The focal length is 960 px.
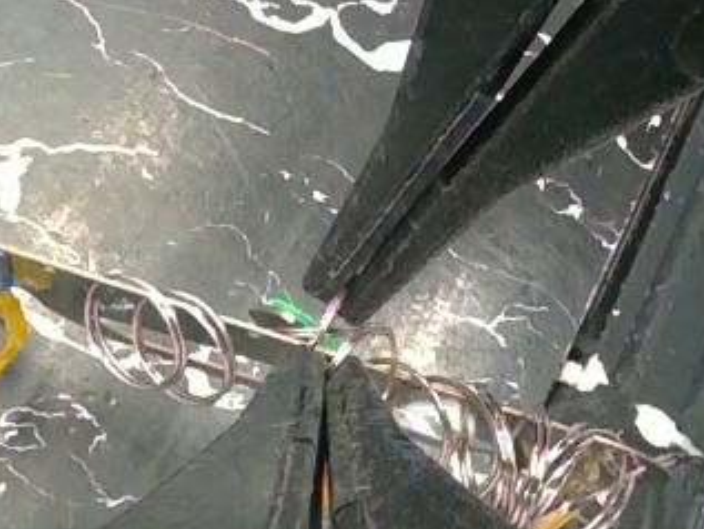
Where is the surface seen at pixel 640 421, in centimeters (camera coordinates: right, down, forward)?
(10.3, 5.6, 34.4)

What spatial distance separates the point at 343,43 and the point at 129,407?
5.90 inches

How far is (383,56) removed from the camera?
0.351m

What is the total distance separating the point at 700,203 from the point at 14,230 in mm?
254

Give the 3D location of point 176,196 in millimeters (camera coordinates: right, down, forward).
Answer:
(-58, -22, 315)

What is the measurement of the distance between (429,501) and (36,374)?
22.7 cm

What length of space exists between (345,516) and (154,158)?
24.7 cm

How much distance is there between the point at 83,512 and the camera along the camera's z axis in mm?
283

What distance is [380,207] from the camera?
14.1 cm

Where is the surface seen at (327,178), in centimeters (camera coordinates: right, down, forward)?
(-0.9, -3.0, 33.3)

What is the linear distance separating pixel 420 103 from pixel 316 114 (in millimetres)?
212

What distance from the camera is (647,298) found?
358 mm

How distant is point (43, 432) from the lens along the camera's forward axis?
28.5 centimetres

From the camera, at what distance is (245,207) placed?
32.1 cm

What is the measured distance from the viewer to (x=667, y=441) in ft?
1.133

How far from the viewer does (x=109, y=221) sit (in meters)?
0.307

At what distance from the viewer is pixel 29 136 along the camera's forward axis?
307mm
